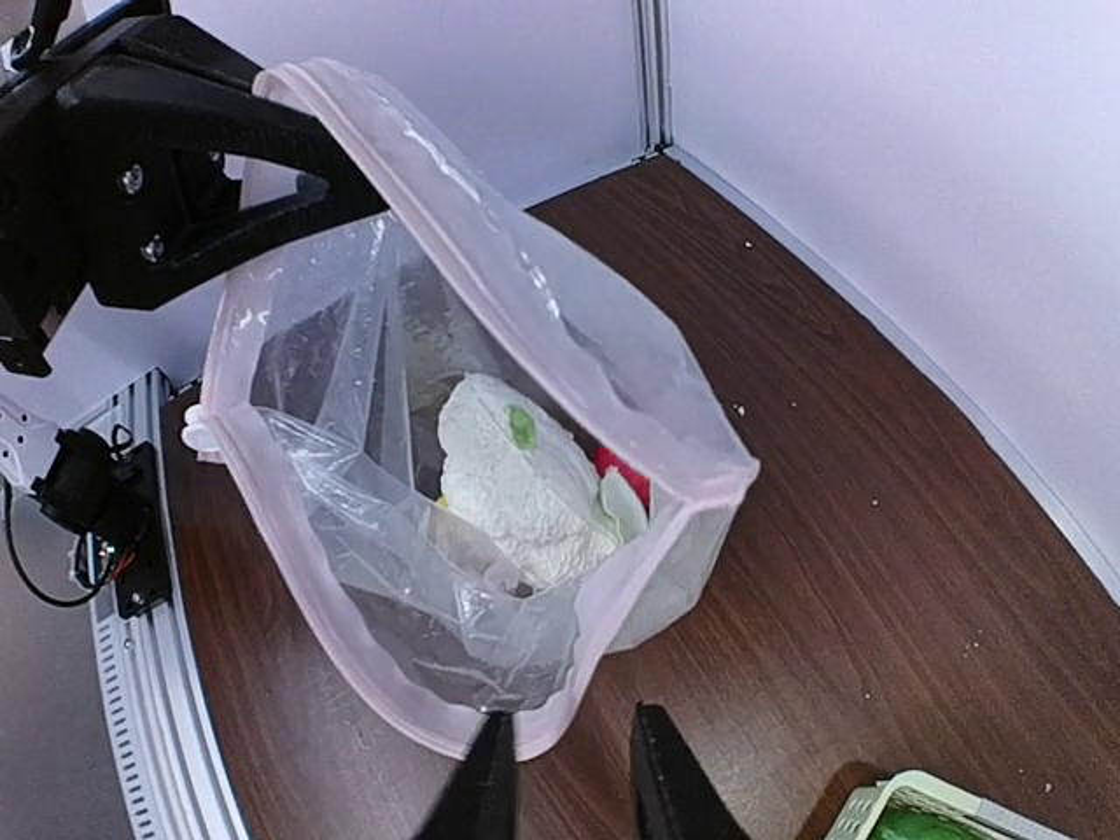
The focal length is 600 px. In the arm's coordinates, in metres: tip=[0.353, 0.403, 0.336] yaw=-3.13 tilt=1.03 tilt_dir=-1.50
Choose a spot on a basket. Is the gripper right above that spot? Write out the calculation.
Basket: at (912, 788)
Where the gripper would land: (626, 766)
Gap right in the image ~ 0.167 m
Gap up in the image ~ -0.038 m
Image right, in the arm's axes = (cos(yaw), sin(yaw)) = (cos(-3.13), sin(-3.13)) = (-1.000, -0.012)
Image up, in the arm's axes = (-sin(yaw), cos(yaw)) = (0.012, -1.000)
Move = gap right * image right + gap up * image up = 0.167 * (-1.000, -0.012) + (-0.038) * (0.012, -1.000) = (-0.167, 0.036) m
New position = tip + move = (0.353, 0.403) + (-0.167, 0.036) = (0.186, 0.439) m
Length of the move = sqrt((-0.167)**2 + 0.036**2) = 0.171 m
Lined up (within 0.02 m)? 0.171 >= 0.02, so no
